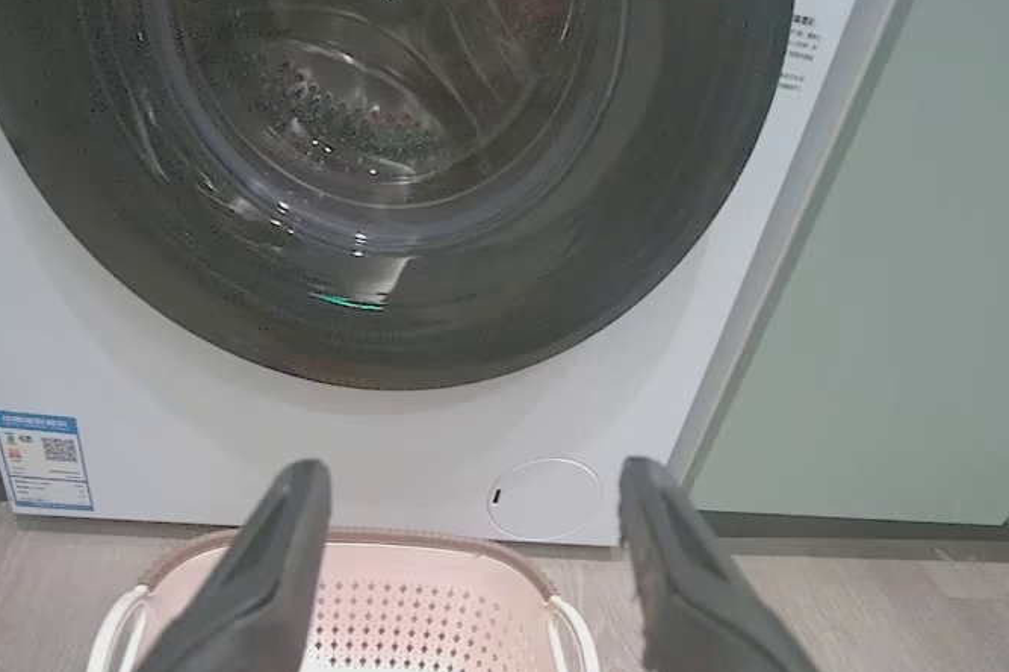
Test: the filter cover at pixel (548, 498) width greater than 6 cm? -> Yes
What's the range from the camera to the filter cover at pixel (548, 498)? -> 72.0 cm
